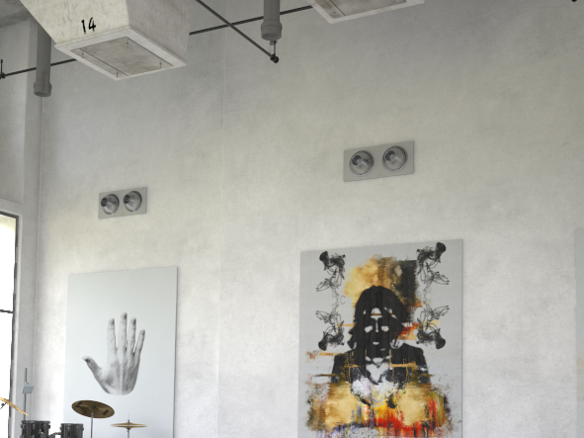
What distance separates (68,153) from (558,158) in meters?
8.58

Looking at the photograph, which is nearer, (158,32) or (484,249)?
(158,32)

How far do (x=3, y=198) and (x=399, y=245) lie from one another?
7.69 m

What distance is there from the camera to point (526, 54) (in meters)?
12.0

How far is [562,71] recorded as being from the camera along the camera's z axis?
1178cm

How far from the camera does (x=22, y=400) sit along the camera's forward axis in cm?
1493

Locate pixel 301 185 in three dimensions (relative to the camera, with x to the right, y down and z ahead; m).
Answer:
(0.14, -0.48, 13.09)

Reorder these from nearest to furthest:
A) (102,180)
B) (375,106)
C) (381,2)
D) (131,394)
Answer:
(381,2)
(375,106)
(131,394)
(102,180)

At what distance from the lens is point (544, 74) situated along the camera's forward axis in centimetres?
1186

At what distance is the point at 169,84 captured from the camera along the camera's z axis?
49.6 ft

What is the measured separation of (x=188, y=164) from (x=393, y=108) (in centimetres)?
373

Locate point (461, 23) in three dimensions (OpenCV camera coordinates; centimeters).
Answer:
(226, -260, 1251)

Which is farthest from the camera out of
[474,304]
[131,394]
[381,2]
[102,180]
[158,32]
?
[102,180]

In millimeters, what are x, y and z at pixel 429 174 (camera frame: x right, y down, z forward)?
(1852, -579, 12261)

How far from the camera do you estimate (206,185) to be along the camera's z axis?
1438 cm

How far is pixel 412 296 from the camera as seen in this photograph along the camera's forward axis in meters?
12.0

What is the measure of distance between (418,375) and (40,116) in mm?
8795

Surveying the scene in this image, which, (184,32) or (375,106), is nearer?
(184,32)

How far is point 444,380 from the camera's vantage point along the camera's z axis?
11555 mm

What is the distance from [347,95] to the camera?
42.8ft

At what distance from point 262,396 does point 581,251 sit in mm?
4790

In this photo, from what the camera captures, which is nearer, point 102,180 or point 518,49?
point 518,49

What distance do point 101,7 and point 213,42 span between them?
4.75 meters
